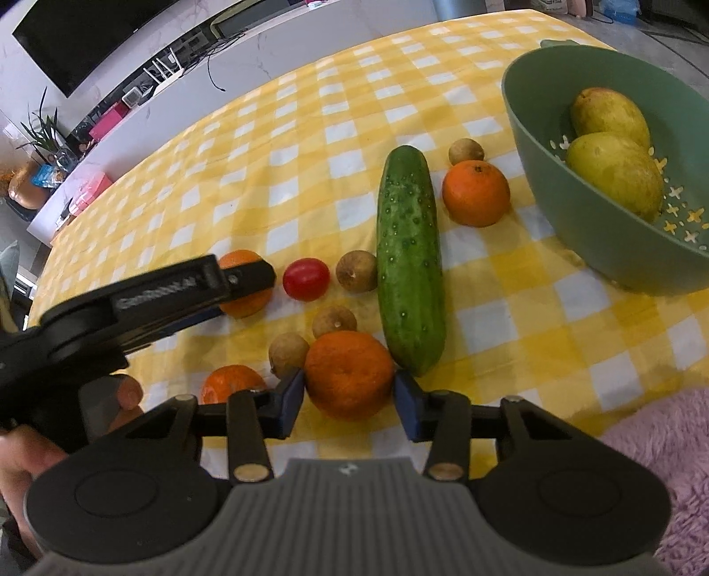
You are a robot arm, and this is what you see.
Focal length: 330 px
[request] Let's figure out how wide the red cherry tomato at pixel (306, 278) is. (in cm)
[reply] 3.0
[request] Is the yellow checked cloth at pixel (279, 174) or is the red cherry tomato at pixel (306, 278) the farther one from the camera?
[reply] yellow checked cloth
